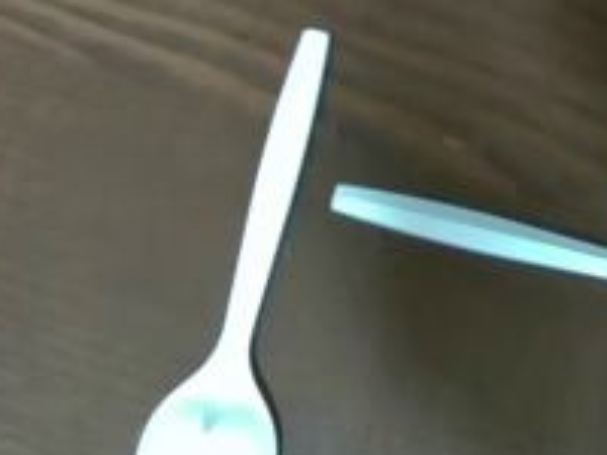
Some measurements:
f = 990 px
From where the picture was taken, point (353, 447) is about 0.284 meters away.
Point (511, 122) lies at roughly 0.302 meters from the camera.
The z-distance from the camera to point (544, 198) is 0.295 meters.
The z-distance from the camera to point (478, 207) is 0.297 meters.
Going straight from point (544, 198) to point (511, 122) covers 0.027 meters.
Along the camera's viewing axis, point (25, 4) is 0.331 meters out.
